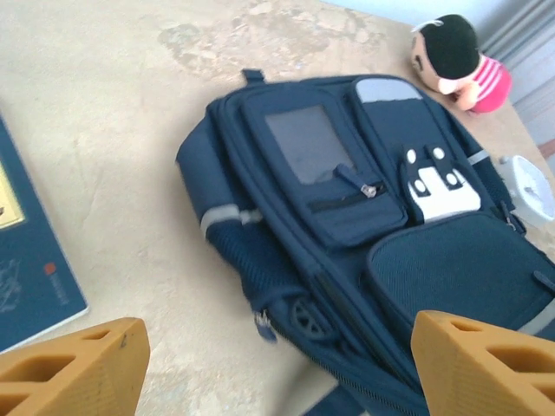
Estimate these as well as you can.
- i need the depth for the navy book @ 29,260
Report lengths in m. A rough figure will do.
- roughly 0.23 meters
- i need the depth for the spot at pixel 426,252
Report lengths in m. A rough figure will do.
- roughly 0.28 meters
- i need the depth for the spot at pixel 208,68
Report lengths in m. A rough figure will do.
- roughly 0.38 meters
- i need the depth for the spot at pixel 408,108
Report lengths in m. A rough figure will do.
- roughly 0.38 meters
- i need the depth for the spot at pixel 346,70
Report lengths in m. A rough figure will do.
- roughly 0.49 meters
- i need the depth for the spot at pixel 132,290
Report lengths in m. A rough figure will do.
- roughly 0.26 meters
